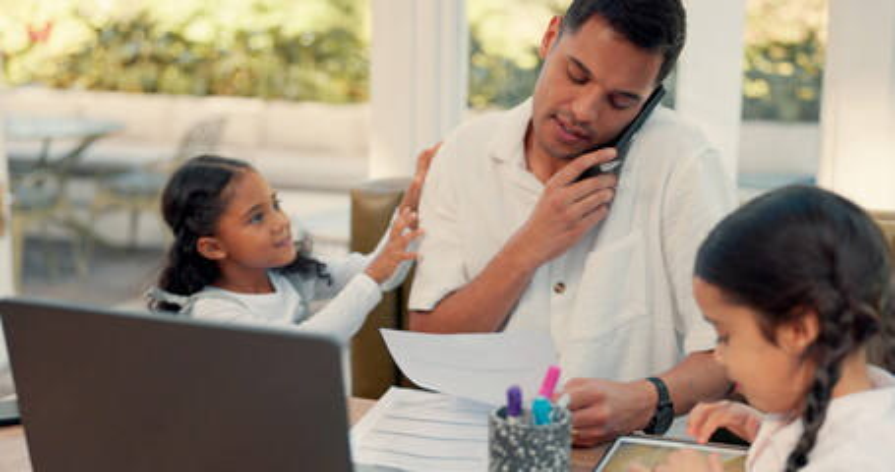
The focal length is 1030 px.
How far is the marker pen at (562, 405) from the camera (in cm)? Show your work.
Edge pixels: (561, 393), (561, 416)
Physical size across the view ≈ 2.2 cm
Apparent size = 416 - 393 = 23 px
Distance = focal length × physical size / apparent size = 1030 × 2.2 / 23 = 98.5 cm
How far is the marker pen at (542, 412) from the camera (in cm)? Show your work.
Edge pixels: (540, 395), (540, 425)
Physical size across the view ≈ 2.8 cm
Apparent size = 425 - 395 = 30 px
Distance = focal length × physical size / apparent size = 1030 × 2.8 / 30 = 96.1 cm
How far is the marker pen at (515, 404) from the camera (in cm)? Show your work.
Edge pixels: (514, 385), (514, 419)
Physical size across the view ≈ 3.3 cm
Apparent size = 419 - 385 = 34 px
Distance = focal length × physical size / apparent size = 1030 × 3.3 / 34 = 100.0 cm
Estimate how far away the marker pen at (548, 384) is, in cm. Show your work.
Edge pixels: (555, 365), (544, 397)
Physical size across the view ≈ 3.5 cm
Apparent size = √((555 - 544)² + (397 - 365)²) = 34 px
Distance = focal length × physical size / apparent size = 1030 × 3.5 / 34 = 106.0 cm
